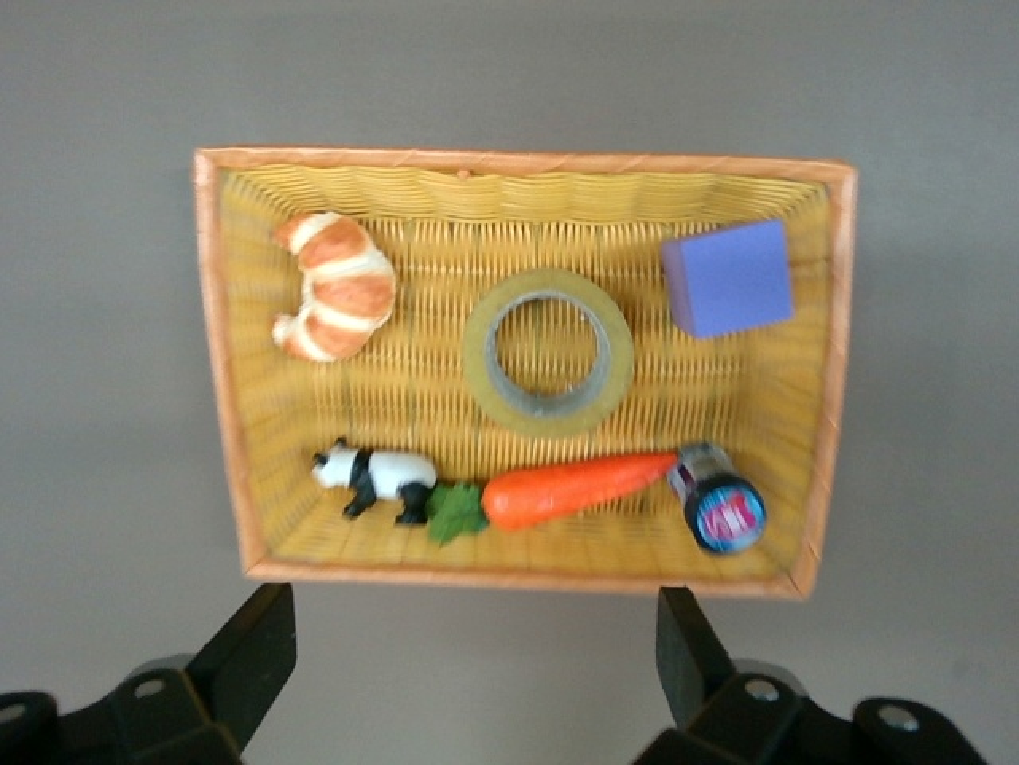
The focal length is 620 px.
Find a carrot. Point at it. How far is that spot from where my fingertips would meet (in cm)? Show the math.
Where the fingertips would meet: pixel (475, 622), depth ~ 16.4 cm
Carrot: pixel (521, 498), depth ~ 44.2 cm
Forward = object depth - fingertip depth = 44.2 - 16.4 = 27.8 cm
Right of the fingertips ~ 1.5 cm
Down from the fingertips ~ 1.5 cm
Straight-line distance = sqrt(forward**2 + right**2 + down**2) = sqrt(27.8**2 + 1.5**2 + 1.5**2) = 27.9 cm
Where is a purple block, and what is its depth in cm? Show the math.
Location: (726, 274)
Opposite edges: (669, 293), (786, 268)
Apparent span = sqrt((786 - 669)**2 + (293 - 268)**2) = 120 px
Real span ~ 7.2 cm
Distance from the camera = focal length * real span / apparent span = 620 * 7.2 / 120 = 37.2 cm
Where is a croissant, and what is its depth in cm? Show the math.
Location: (347, 287)
Opposite edges: (333, 359), (336, 214)
Apparent span = sqrt((336 - 333)**2 + (359 - 214)**2) = 145 px
Real span ~ 9.4 cm
Distance from the camera = focal length * real span / apparent span = 620 * 9.4 / 145 = 40.2 cm
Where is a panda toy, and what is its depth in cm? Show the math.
Location: (405, 477)
Opposite edges: (313, 470), (429, 495)
Apparent span = sqrt((429 - 313)**2 + (495 - 470)**2) = 119 px
Real span ~ 8.8 cm
Distance from the camera = focal length * real span / apparent span = 620 * 8.8 / 119 = 45.8 cm
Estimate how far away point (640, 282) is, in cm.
43.6
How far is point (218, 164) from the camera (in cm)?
37.2
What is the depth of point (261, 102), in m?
0.42
